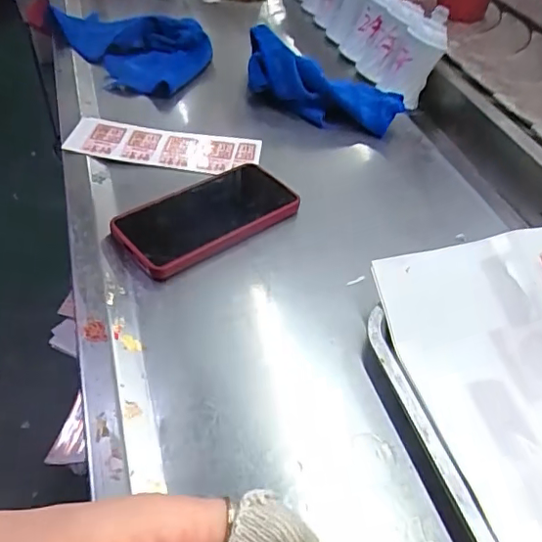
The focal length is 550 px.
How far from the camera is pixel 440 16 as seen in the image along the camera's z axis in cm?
70.4

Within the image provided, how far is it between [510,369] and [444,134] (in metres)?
0.407

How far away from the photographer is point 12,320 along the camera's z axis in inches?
49.76

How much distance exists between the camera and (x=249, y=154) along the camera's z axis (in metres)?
0.618

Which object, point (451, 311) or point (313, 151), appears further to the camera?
point (313, 151)

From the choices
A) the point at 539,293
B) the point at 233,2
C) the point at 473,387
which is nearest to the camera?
the point at 473,387

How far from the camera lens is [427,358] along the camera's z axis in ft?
1.349

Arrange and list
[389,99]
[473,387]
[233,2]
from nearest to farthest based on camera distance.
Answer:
[473,387], [389,99], [233,2]

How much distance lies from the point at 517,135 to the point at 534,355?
32.3 centimetres

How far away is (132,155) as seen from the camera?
0.575 metres

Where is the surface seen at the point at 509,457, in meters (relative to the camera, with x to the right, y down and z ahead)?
(0.163, 0.128, 0.374)

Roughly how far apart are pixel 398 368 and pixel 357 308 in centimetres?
7.9

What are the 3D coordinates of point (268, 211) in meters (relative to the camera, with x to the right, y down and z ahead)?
(-0.002, -0.056, 0.517)

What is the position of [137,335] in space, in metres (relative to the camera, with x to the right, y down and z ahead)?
(-0.102, 0.049, 0.418)

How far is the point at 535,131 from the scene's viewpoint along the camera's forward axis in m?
0.614

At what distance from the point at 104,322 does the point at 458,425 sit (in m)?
0.271

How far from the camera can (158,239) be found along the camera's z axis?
47.0 cm

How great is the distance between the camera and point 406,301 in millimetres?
431

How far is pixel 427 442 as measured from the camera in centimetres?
35.3

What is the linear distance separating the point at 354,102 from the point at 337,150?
0.062 m

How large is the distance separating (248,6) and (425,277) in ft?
2.594

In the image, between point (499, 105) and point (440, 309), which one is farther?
point (499, 105)

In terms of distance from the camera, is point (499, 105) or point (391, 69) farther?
point (391, 69)
